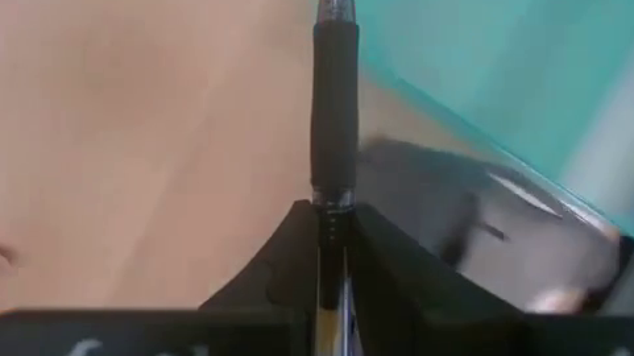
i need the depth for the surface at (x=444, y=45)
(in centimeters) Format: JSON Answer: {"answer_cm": 24.5}
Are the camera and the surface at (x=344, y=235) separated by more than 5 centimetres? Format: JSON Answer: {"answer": true}
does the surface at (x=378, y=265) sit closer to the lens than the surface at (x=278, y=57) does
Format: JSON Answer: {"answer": true}
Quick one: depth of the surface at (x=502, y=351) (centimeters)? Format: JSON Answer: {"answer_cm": 4.0}
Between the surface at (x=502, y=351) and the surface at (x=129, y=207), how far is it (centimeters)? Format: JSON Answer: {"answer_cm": 19.3}
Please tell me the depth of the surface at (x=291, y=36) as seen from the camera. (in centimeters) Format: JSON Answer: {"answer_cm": 20.5}
